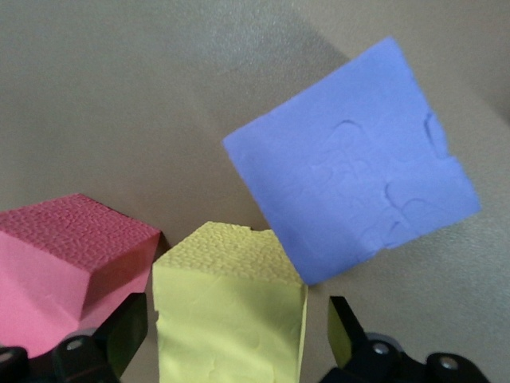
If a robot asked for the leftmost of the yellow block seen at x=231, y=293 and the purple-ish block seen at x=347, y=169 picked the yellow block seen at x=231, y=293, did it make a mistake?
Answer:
no
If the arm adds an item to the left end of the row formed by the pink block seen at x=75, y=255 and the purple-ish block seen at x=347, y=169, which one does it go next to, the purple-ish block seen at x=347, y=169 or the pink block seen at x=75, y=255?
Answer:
the pink block
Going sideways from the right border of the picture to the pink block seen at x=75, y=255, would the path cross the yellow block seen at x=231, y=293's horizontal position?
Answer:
yes
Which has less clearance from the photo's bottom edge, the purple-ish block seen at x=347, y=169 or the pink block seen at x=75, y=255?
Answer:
the pink block
